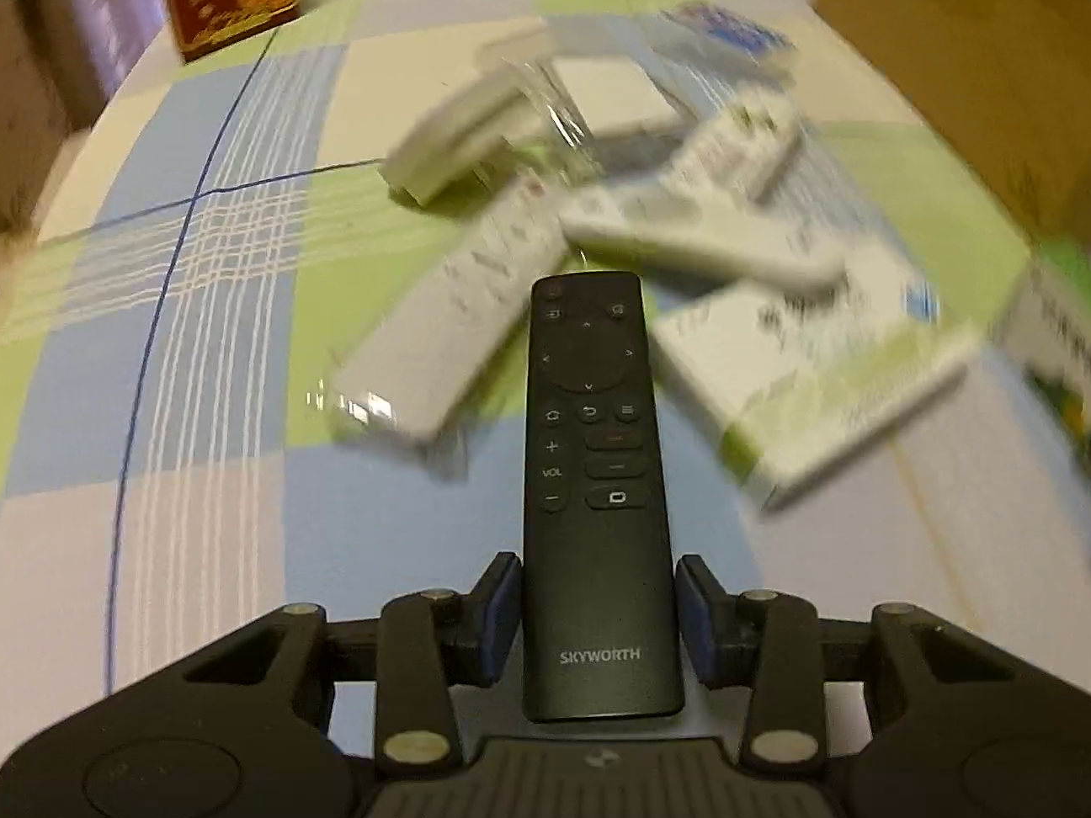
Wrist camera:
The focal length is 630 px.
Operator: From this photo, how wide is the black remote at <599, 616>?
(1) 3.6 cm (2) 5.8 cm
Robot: 1
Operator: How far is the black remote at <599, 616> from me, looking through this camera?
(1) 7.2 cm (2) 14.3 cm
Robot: 2
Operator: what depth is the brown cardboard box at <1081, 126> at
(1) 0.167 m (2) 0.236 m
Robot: 2
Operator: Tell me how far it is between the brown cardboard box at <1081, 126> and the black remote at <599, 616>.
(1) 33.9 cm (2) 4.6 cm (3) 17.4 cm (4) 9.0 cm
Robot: 1
